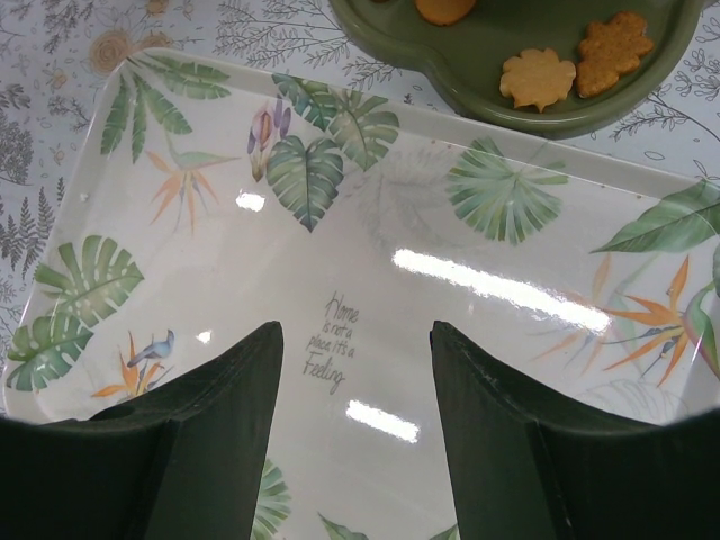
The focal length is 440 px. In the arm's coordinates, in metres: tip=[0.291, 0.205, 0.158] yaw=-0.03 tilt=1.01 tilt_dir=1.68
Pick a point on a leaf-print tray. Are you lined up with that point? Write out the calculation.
Leaf-print tray: pixel (241, 197)
Going straight down, the gripper lands at: (407, 331)
Offset right in the picture ≈ -0.117 m
Offset up in the picture ≈ 0.095 m
Picture right, in the arm's axes = (cos(yaw), sin(yaw)) = (cos(-0.03), sin(-0.03)) = (1.000, -0.030)
Picture up, in the arm's axes = (-sin(yaw), cos(yaw)) = (0.030, 1.000)
Move = offset right × picture right + offset up × picture up = -0.117 × (1.000, -0.030) + 0.095 × (0.030, 1.000) = (-0.114, 0.099) m
New position = tip + move = (0.291, 0.205) + (-0.114, 0.099) = (0.177, 0.304) m
Length of the move = √((-0.114)² + 0.099²) = 0.151 m
Lined up (within 0.02 m)? 0.151 ≥ 0.02, so no
